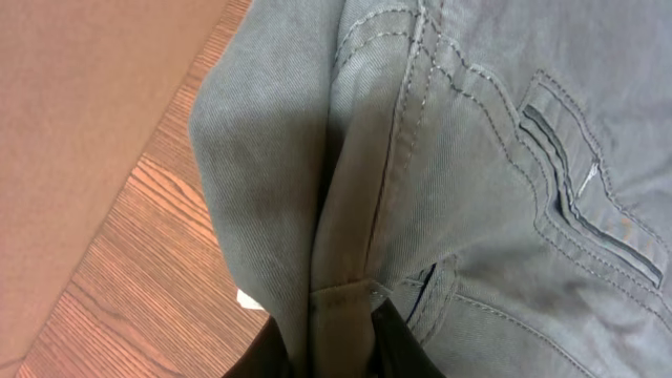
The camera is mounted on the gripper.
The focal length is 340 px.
<question>The spot at pixel [200, 22]: less than 20 centimeters from camera?</question>
<answer>Nope.</answer>
<question>please estimate depth for the spot at pixel [246, 341]</question>
<answer>32.9 centimeters.</answer>
<question>i need the depth for the spot at pixel [161, 297]</question>
<answer>It's about 36.4 centimeters away.</answer>
<question>Distance of the spot at pixel [181, 63] from the lens?</question>
<answer>Maybe 39.4 centimeters.</answer>
<question>Estimate how far from the lens the spot at pixel [176, 74] is.</question>
<answer>The depth is 39.6 centimeters.</answer>
<question>What's the straight distance from the spot at pixel [37, 357] over to the spot at pixel [200, 22]?</question>
<answer>Around 43.7 centimeters.</answer>
<question>Let me check the distance from the spot at pixel [99, 25] to the spot at pixel [176, 74].</question>
<answer>Roughly 9.5 centimeters.</answer>
